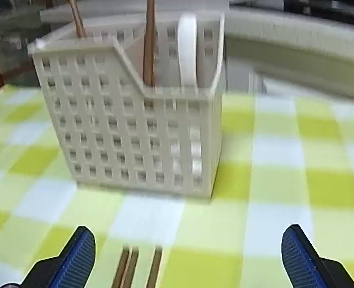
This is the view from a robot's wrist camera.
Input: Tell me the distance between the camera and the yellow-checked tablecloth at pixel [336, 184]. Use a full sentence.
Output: From where the picture was taken, the yellow-checked tablecloth at pixel [336, 184] is about 27.7 centimetres away.
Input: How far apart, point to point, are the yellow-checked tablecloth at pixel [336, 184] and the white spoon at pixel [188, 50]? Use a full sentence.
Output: Taking depth into account, the yellow-checked tablecloth at pixel [336, 184] and the white spoon at pixel [188, 50] are 19.3 centimetres apart.
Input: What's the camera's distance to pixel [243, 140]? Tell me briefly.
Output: Measured from the camera, pixel [243, 140] is 35.4 centimetres away.
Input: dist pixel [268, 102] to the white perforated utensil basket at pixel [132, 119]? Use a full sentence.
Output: The distance of pixel [268, 102] from the white perforated utensil basket at pixel [132, 119] is about 25.6 centimetres.
